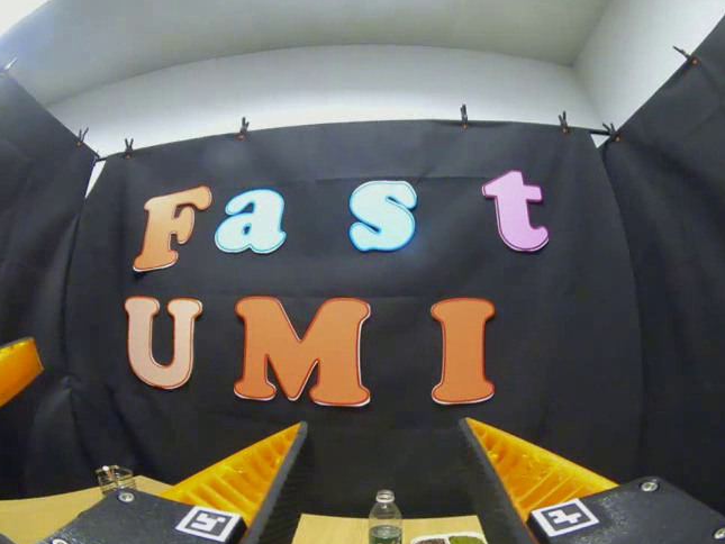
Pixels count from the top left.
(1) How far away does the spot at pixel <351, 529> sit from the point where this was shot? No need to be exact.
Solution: 66 cm.
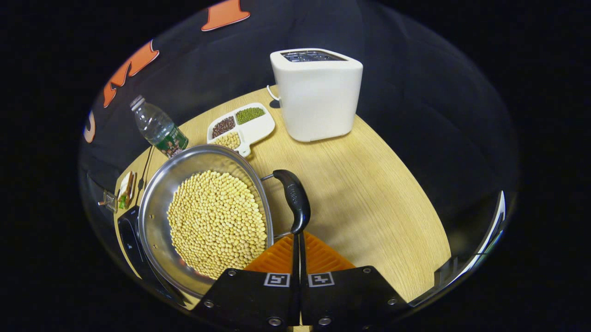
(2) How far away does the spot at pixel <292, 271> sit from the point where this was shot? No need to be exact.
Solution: 8 cm.
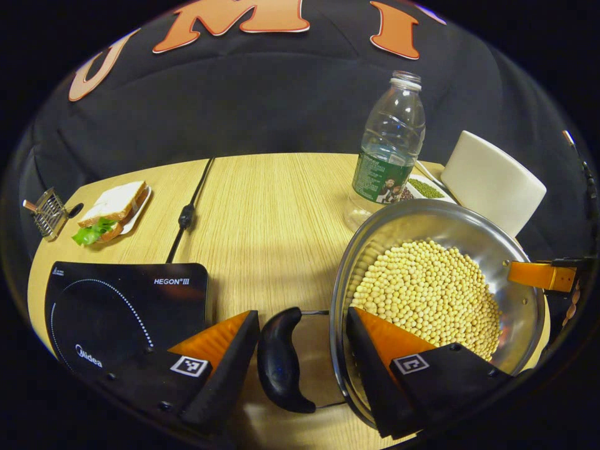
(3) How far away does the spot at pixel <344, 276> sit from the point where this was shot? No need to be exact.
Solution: 12 cm.
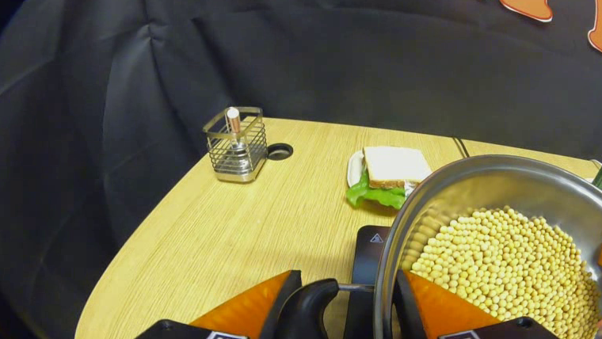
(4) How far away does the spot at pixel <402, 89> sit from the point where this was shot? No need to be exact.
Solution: 52 cm.
